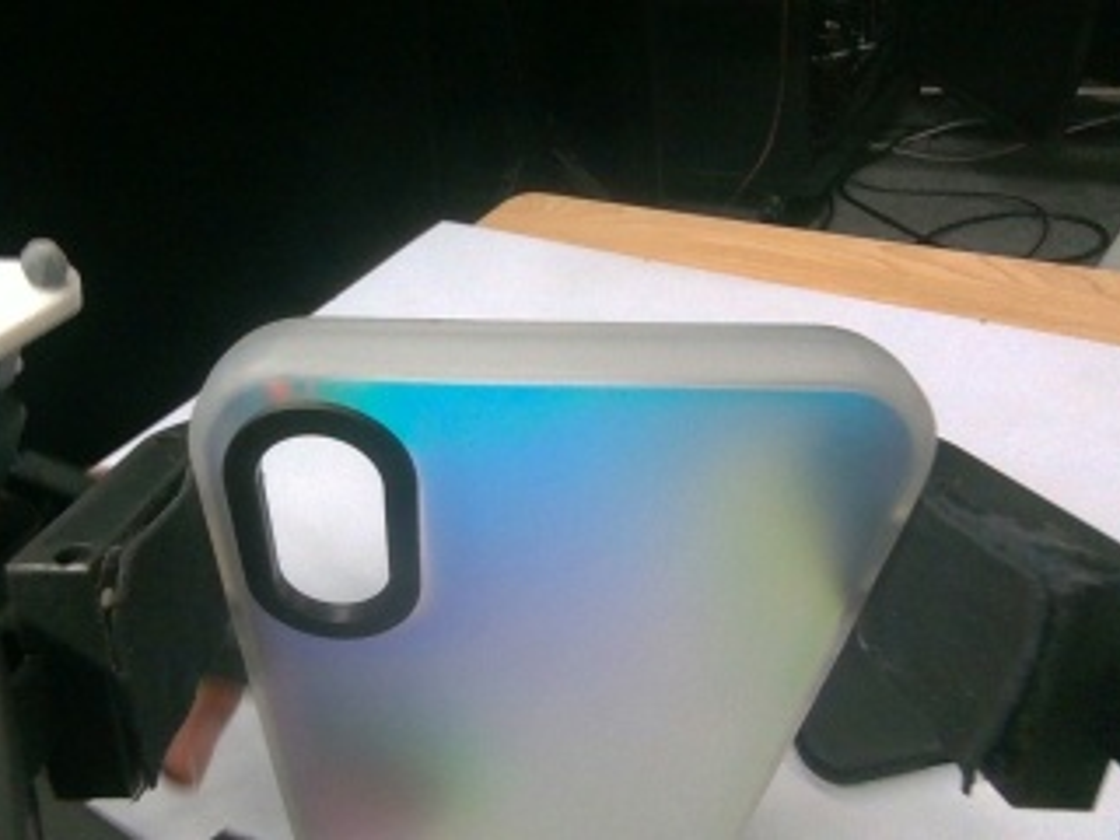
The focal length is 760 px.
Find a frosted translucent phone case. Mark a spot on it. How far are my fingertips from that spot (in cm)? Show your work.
Where the fingertips would meet: at (517, 462), depth: about 11.2 cm
Frosted translucent phone case: at (652, 477), depth: about 7.0 cm
Forward = object depth - fingertip depth = 7.0 - 11.2 = -4.2 cm
Right of the fingertips: about 0.9 cm
Down from the fingertips: about -0.1 cm
Total distance = sqrt(forward^2 + right^2 + down^2) = sqrt((-4.2)^2 + 0.9^2 + (-0.1)^2) = 4.3 cm
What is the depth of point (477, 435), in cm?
6.8
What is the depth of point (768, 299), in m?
0.45
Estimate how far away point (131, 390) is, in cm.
115.9
